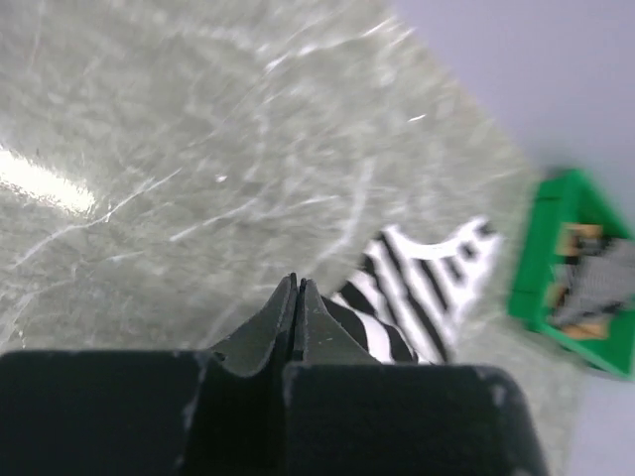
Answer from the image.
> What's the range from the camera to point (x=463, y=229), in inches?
Depth: 20.2 in.
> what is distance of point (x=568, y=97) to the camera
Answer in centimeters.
It's roughly 46.6 cm from the lens.
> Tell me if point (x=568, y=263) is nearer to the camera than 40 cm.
no
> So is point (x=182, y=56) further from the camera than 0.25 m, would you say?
yes
